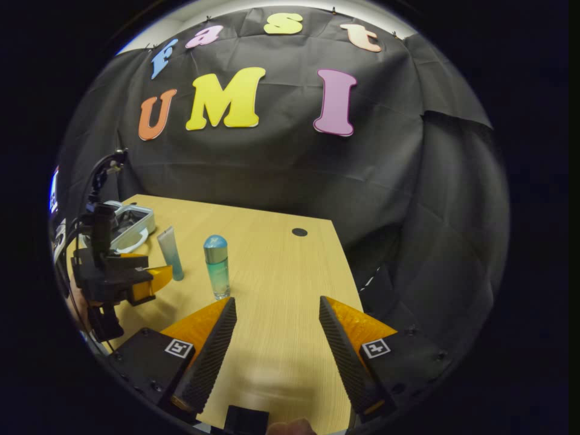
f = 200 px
depth reading for pixel [232, 119]	62.0 cm
nearest pick (pixel [276, 304], pixel [418, 137])	pixel [276, 304]
which nearer pixel [138, 322] or pixel [386, 289]	pixel [138, 322]
